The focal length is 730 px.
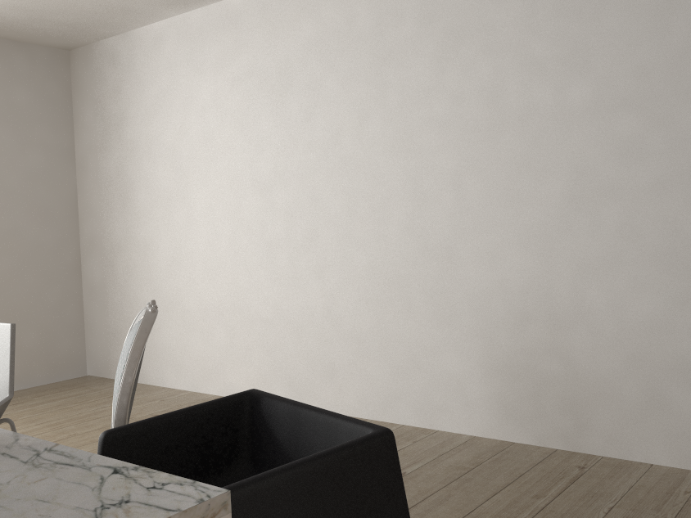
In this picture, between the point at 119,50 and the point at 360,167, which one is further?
the point at 119,50

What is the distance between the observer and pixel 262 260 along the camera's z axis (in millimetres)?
4180

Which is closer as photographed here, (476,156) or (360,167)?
(476,156)

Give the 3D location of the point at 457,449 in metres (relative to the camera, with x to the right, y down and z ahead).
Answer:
(0.49, 0.84, 3.24)

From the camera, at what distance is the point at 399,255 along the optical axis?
362 cm

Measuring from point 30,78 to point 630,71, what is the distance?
3938 millimetres

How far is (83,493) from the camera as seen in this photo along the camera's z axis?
122 centimetres

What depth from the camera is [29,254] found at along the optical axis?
4955mm

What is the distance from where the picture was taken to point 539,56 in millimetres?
3126

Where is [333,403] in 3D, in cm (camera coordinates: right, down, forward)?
(-6, 78, 393)

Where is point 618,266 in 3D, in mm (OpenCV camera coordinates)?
(1112, 30, 2988)

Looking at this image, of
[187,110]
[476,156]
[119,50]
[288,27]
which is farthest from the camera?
[119,50]

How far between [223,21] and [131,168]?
1230 millimetres

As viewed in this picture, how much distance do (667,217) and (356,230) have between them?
1.50 metres

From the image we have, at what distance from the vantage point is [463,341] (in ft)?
11.3

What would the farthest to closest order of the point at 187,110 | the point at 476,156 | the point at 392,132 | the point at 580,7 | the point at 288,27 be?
the point at 187,110
the point at 288,27
the point at 392,132
the point at 476,156
the point at 580,7

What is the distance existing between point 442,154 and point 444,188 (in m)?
0.16

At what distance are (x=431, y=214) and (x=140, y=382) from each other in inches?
100

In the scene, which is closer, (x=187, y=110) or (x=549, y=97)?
(x=549, y=97)

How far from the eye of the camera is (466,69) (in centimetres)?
333

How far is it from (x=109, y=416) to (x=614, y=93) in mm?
3075

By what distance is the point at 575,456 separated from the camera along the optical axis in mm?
3090

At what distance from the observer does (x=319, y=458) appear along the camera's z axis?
139cm
